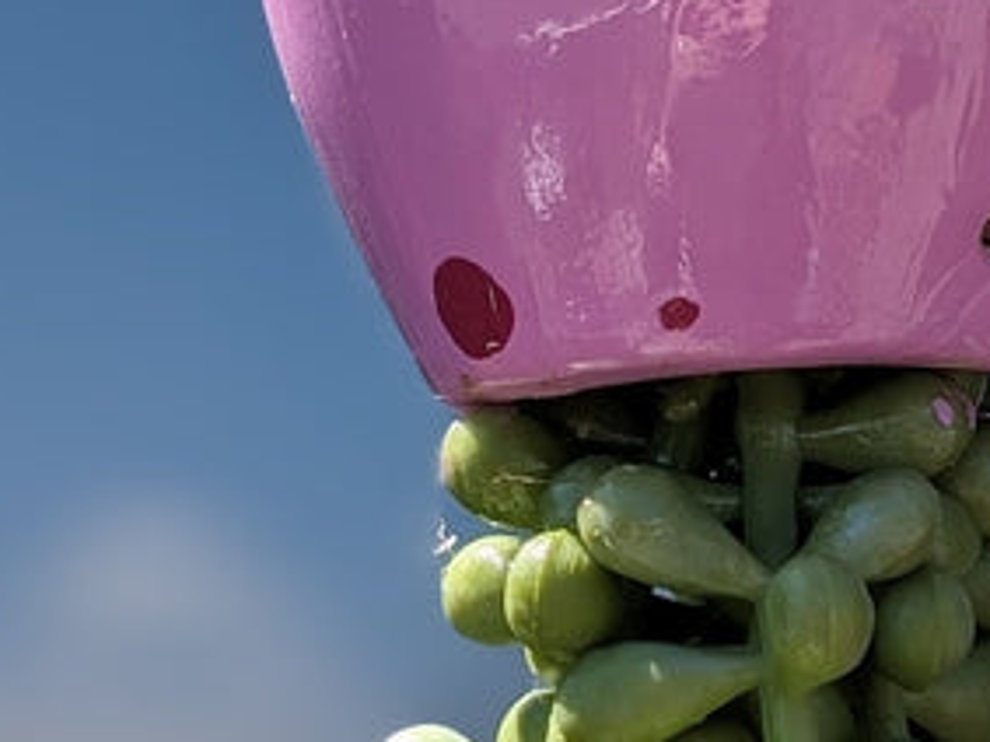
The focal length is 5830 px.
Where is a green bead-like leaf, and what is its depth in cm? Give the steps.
Position in the image: (648, 694)
Edge pixels: (557, 715), (760, 663)
Span in the image = sqrt((760 - 557)^2 + (715 - 663)^2) = 210 px
Actual span ≈ 1.3 cm
Distance from the camera = focal length * actual span / span in the image = 5830 * 1.3 / 210 = 36.1 cm
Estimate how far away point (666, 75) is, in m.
0.36
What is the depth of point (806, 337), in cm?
36.8
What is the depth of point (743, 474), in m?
0.38
